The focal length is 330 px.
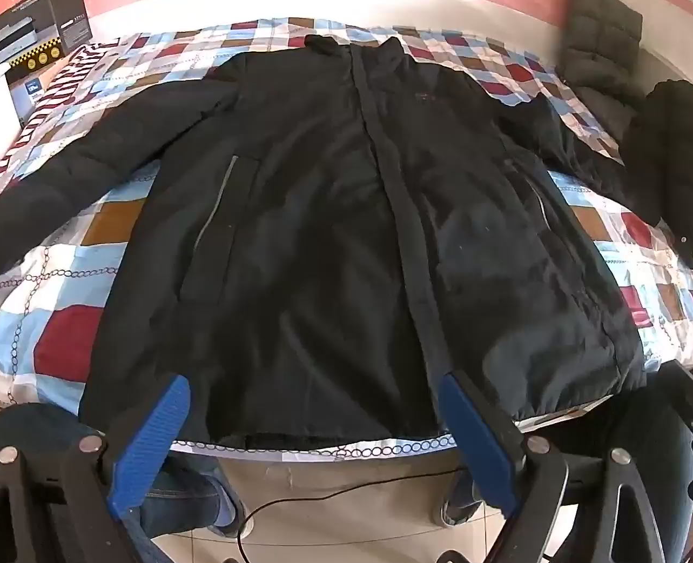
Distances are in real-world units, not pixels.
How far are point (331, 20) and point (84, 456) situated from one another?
103.4cm

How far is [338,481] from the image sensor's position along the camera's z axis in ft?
1.781

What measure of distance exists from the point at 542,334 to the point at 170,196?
34.8cm

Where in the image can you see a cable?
[314, 498]

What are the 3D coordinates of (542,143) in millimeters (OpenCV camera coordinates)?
(309, -210, 420)

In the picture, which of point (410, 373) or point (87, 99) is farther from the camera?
point (87, 99)

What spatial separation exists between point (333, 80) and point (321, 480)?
695 mm

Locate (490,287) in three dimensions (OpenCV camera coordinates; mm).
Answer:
(118, 5, 255)

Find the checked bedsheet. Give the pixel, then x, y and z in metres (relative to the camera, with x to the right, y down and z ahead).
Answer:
(63, 255), at (-0.287, -0.027, 0.248)

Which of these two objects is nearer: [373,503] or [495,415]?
[495,415]

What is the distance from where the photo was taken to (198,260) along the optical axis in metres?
0.246

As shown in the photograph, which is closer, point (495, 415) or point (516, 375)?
point (495, 415)

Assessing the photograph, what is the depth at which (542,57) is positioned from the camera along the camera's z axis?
2.668ft

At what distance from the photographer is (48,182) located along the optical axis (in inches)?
10.48

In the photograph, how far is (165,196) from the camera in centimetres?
27.5

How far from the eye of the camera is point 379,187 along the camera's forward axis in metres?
0.311

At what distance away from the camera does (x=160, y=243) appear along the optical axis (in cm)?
24.5

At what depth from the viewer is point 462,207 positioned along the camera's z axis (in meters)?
0.303

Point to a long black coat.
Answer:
(317, 212)

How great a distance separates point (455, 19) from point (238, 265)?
1.012m
